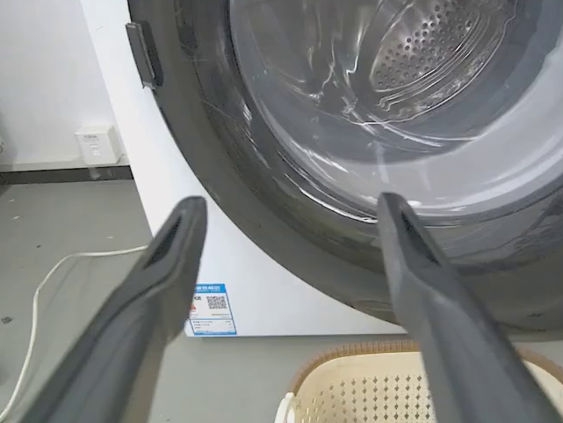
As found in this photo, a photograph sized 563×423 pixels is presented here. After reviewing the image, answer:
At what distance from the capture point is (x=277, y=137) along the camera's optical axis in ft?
1.517

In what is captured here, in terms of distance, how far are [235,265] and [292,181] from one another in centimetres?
17.0

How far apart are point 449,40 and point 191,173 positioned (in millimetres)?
318

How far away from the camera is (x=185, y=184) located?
1.669ft

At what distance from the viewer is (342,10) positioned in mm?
420

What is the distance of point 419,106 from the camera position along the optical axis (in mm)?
467

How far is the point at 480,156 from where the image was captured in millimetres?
467

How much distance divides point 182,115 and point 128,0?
0.111 m

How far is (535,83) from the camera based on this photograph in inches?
16.51

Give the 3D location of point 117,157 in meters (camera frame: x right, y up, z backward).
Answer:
(-0.428, 0.140, -1.128)

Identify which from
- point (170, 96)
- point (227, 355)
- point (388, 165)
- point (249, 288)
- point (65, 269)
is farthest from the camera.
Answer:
point (65, 269)

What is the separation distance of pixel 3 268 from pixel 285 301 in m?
0.679

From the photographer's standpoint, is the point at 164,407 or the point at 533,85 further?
the point at 164,407

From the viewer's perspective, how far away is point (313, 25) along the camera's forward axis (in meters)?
0.429

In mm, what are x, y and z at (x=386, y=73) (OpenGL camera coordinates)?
(113, 150, -454)

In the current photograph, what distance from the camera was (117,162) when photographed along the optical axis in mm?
1144

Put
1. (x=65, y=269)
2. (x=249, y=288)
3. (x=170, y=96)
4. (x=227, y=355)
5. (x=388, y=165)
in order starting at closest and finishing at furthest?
1. (x=170, y=96)
2. (x=388, y=165)
3. (x=249, y=288)
4. (x=227, y=355)
5. (x=65, y=269)

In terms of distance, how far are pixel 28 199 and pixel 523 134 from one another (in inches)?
46.75

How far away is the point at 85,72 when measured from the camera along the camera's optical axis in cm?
101.4

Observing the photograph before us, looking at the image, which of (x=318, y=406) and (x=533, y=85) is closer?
(x=533, y=85)

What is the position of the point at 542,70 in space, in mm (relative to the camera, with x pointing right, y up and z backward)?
(265, 143, -411)

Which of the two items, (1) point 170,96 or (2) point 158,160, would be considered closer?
(1) point 170,96

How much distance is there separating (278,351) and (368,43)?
46.1cm
